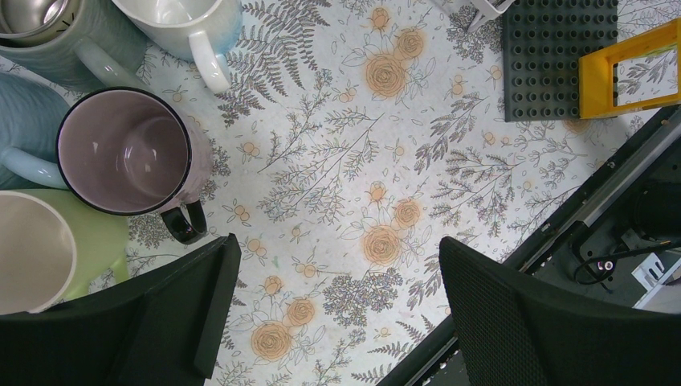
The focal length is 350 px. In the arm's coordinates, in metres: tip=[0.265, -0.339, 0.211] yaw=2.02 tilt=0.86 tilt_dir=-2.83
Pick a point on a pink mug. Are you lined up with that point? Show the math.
Pink mug: pixel (133, 150)
Spot straight below the gripper: (308, 211)
Gap right in the picture: about -0.162 m
Gap up in the picture: about 0.056 m
Picture right, in the arm's axes = (cos(yaw), sin(yaw)) = (cos(2.02), sin(2.02)) = (-0.434, 0.901)
Picture up, in the arm's axes = (-sin(yaw), cos(yaw)) = (-0.901, -0.434)
Move = gap right * picture right + gap up * picture up = -0.162 * (-0.434, 0.901) + 0.056 * (-0.901, -0.434) = (0.020, -0.170) m
New position = tip + move = (0.265, -0.339) + (0.020, -0.170) = (0.285, -0.509) m
Distance to move = sqrt(0.020^2 + (-0.170)^2) = 0.171 m
Lined up (within 0.02 m)? 0.171 >= 0.02, so no
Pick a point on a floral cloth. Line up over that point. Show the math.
Floral cloth: pixel (374, 161)
Spot straight below the gripper: (308, 211)
Gap right in the picture: about 0.066 m
Gap up in the picture: about 0.050 m
Picture right, in the arm's axes = (cos(yaw), sin(yaw)) = (cos(2.02), sin(2.02)) = (-0.434, 0.901)
Picture up, in the arm's axes = (-sin(yaw), cos(yaw)) = (-0.901, -0.434)
Move = gap right * picture right + gap up * picture up = 0.066 * (-0.434, 0.901) + 0.050 * (-0.901, -0.434) = (-0.074, 0.038) m
New position = tip + move = (0.265, -0.339) + (-0.074, 0.038) = (0.191, -0.301) m
Distance to move = sqrt((-0.074)^2 + 0.038^2) = 0.083 m
Lined up to begin with (within 0.02 m)? 0.083 >= 0.02, so no
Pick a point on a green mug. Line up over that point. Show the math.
Green mug: pixel (48, 255)
Spot straight below the gripper: (308, 211)
Gap right in the picture: about -0.197 m
Gap up in the picture: about -0.028 m
Picture right, in the arm's axes = (cos(yaw), sin(yaw)) = (cos(2.02), sin(2.02)) = (-0.434, 0.901)
Picture up, in the arm's axes = (-sin(yaw), cos(yaw)) = (-0.901, -0.434)
Move = gap right * picture right + gap up * picture up = -0.197 * (-0.434, 0.901) + (-0.028) * (-0.901, -0.434) = (0.111, -0.165) m
New position = tip + move = (0.265, -0.339) + (0.111, -0.165) = (0.376, -0.504) m
Distance to move = sqrt(0.111^2 + (-0.165)^2) = 0.199 m
Lined up to begin with (within 0.02 m)? 0.199 >= 0.02, so no
